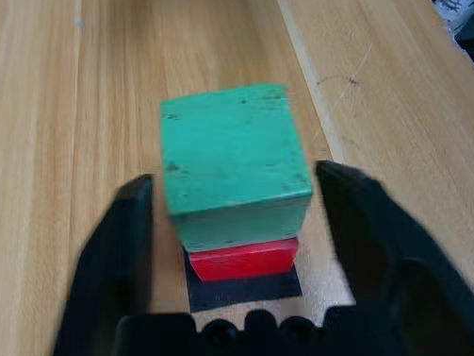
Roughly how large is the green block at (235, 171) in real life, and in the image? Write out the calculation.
Actual size: about 5.3 cm
Edge pixels: (223, 91), (246, 244)
Apparent size = sqrt((246 - 223)^2 + (244 - 91)^2) = 155 px
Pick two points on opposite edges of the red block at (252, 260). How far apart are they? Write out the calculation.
Actual size: about 4.0 cm
Edge pixels: (194, 269), (295, 254)
Apparent size = sqrt((295 - 194)^2 + (269 - 254)^2) = 102 px
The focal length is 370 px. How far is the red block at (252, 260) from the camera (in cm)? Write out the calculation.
Distance = focal length * actual size / apparent size = 370 * 4.0 / 102 = 14.5 cm
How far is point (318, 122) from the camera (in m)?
0.202
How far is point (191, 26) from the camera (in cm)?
25.2
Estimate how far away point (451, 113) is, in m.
0.193
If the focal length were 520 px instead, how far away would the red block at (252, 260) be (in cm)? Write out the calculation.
Distance = focal length * actual size / apparent size = 520 * 4.0 / 102 = 20.4 cm
